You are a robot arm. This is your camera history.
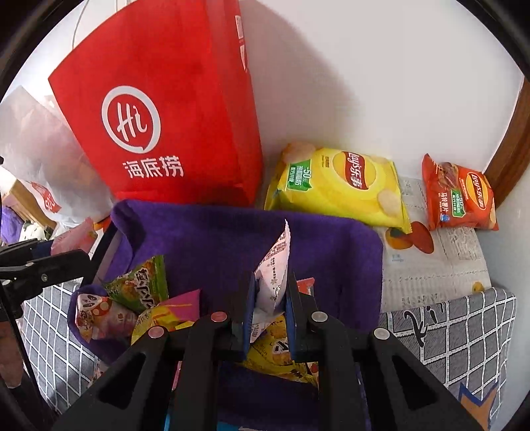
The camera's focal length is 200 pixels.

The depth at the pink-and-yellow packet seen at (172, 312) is 141 mm.
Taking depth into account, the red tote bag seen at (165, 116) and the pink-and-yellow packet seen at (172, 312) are 168 mm apart.
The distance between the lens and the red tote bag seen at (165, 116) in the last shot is 147 mm.
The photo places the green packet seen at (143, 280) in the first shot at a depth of 174 mm.
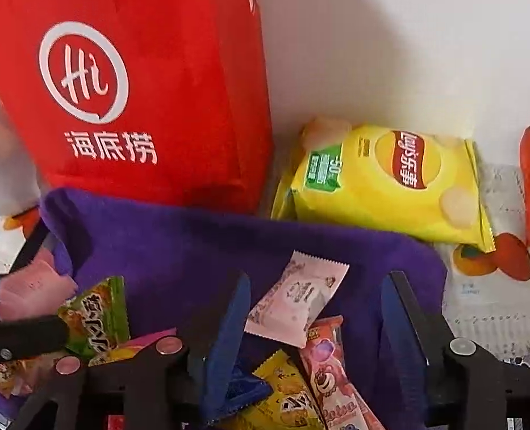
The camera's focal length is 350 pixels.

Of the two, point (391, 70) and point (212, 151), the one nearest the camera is point (212, 151).
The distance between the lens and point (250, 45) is 233 mm.
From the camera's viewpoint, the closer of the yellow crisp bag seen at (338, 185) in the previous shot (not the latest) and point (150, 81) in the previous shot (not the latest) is point (150, 81) in the previous shot (not the latest).
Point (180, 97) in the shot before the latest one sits 131 mm from the camera.
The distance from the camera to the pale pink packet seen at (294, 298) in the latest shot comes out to 234 mm.
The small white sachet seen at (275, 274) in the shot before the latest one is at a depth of 109 mm.
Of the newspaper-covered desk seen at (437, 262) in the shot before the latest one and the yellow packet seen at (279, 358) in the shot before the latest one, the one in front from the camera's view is the yellow packet.
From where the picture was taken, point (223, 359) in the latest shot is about 84 mm away.
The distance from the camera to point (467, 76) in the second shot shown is 261 mm.
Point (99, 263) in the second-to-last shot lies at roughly 210 mm from the camera.
